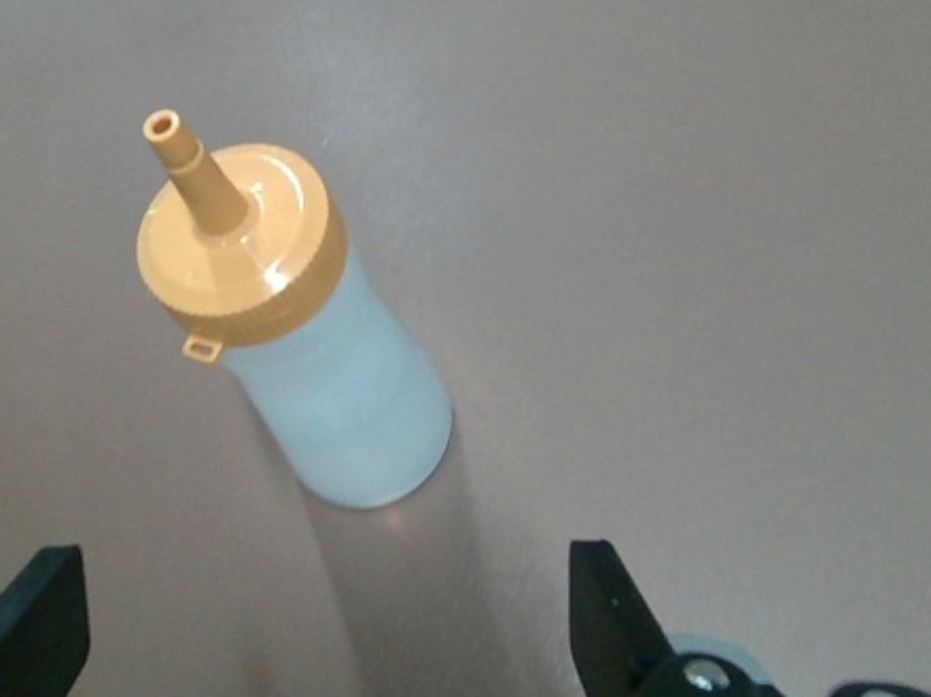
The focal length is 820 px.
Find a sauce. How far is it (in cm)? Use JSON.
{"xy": [283, 314], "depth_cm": 20.6}
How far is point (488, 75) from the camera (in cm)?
42.7
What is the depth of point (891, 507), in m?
0.285
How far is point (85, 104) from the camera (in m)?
0.483
